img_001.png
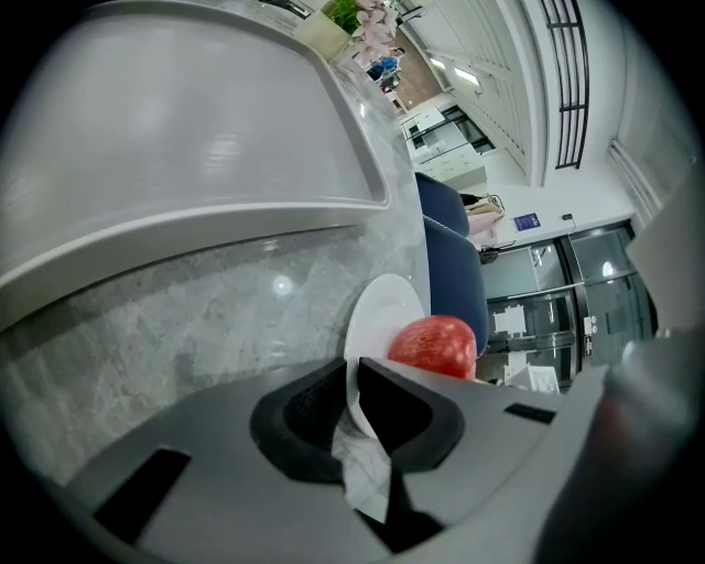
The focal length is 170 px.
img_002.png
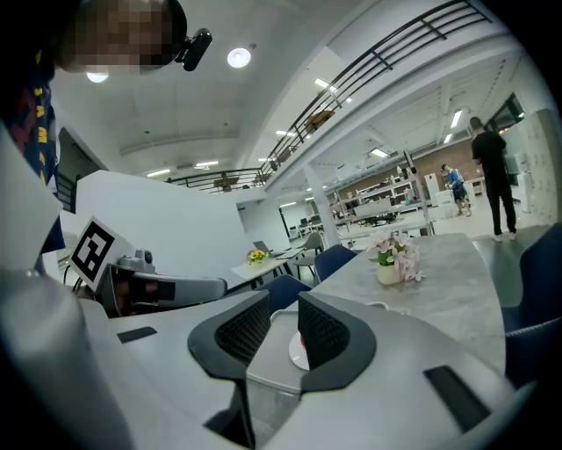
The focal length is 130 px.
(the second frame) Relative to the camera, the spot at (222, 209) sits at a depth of 287.1 cm.
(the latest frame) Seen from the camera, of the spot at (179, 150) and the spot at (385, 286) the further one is the spot at (179, 150).
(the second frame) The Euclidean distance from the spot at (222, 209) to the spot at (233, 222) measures 39.0 cm.
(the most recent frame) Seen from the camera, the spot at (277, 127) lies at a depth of 421.8 cm.
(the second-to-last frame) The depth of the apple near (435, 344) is 11.4 cm.
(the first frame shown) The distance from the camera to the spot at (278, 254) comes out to 9.8 cm.
